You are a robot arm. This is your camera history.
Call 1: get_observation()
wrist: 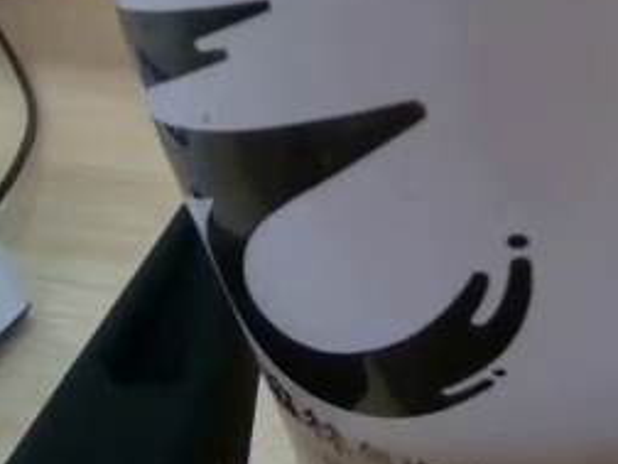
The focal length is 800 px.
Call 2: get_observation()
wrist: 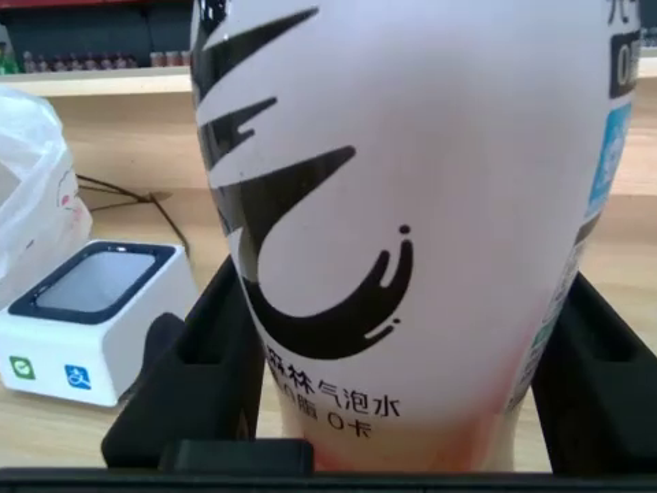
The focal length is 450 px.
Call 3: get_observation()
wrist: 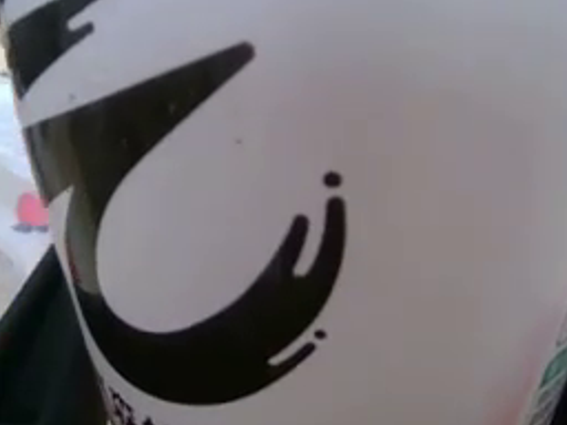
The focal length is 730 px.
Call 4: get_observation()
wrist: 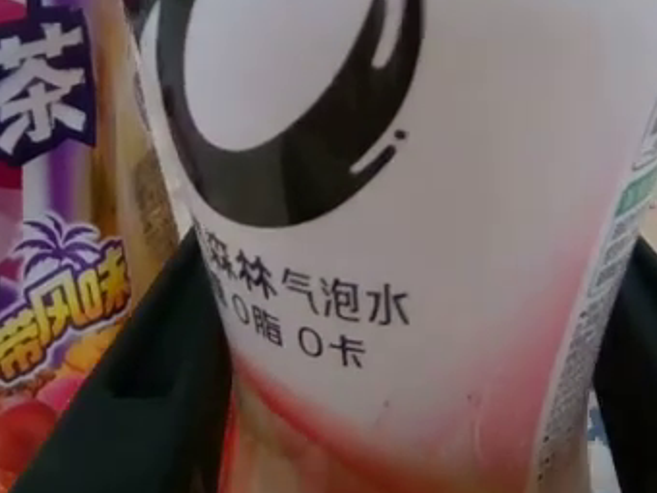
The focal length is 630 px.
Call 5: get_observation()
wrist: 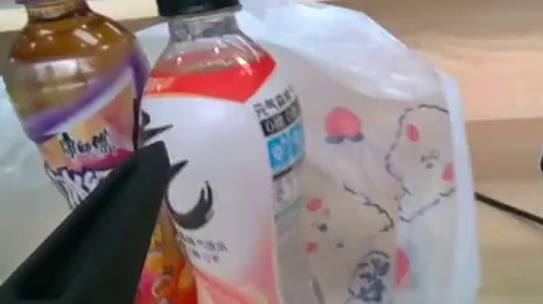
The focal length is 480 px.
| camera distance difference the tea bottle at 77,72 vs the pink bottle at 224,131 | 4.5 cm |
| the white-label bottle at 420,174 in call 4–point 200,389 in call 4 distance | 4.5 cm |
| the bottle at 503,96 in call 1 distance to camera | 5.6 cm |
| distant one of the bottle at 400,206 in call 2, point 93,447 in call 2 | point 93,447 in call 2 |
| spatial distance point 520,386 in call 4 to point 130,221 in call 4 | 8.2 cm |
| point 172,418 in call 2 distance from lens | 7.2 cm |
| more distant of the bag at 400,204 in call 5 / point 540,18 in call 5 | point 540,18 in call 5 |
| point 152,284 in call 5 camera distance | 27.0 cm |
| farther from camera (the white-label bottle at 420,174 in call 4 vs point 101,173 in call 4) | point 101,173 in call 4 |
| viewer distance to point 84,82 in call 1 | 47.6 cm |
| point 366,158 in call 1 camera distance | 6.2 cm |
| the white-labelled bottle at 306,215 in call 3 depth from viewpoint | 6.1 cm |
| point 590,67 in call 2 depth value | 5.4 cm |
